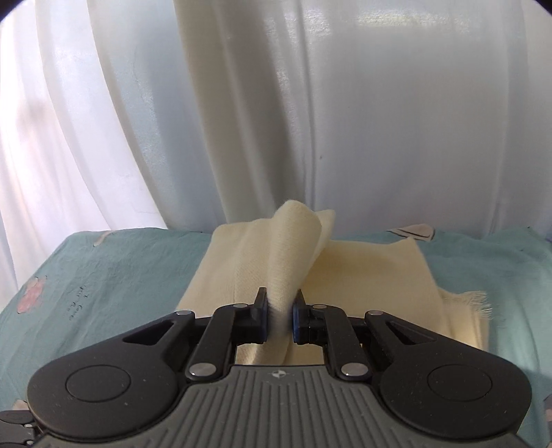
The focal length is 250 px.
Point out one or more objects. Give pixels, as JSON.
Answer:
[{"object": "cream garment", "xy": [286, 265]}]

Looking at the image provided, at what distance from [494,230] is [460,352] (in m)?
0.49

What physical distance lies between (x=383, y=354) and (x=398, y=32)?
380mm

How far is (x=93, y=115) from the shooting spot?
0.39 meters

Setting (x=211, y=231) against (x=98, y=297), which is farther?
(x=211, y=231)

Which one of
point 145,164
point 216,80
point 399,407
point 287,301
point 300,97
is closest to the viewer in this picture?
point 399,407

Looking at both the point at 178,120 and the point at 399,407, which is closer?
the point at 399,407

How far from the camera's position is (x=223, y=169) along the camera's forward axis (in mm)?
376

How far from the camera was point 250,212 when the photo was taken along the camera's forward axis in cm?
43.2

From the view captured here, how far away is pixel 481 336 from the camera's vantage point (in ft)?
0.52

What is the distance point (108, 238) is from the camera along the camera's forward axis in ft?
1.65

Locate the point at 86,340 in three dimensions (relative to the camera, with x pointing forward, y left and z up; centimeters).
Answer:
(27.2, 27.8, -15.4)

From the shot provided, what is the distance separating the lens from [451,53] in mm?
230

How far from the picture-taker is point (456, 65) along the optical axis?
0.24 metres

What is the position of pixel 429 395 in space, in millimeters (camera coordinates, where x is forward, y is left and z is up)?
(42, -34, -36)

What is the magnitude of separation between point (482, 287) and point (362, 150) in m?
0.26

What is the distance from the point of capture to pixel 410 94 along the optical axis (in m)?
0.29

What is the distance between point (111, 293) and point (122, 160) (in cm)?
29.0
